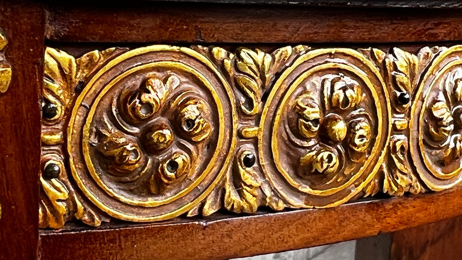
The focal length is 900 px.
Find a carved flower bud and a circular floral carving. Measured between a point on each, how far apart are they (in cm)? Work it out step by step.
Carved flower bud: pixel (150, 97), depth ≈ 25.8 cm
Circular floral carving: pixel (152, 133), depth ≈ 25.9 cm
Gap in the image plane ≈ 1.0 cm
Depth gap = 25.9 - 25.8 = 0.1 cm
Total distance = sqrt(gap in the image plane^2 + depth gap^2) = sqrt(1.0^2 + 0.1^2) = 1.0 cm
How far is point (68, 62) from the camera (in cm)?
25.3
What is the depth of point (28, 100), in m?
0.248
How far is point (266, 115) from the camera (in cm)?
27.5
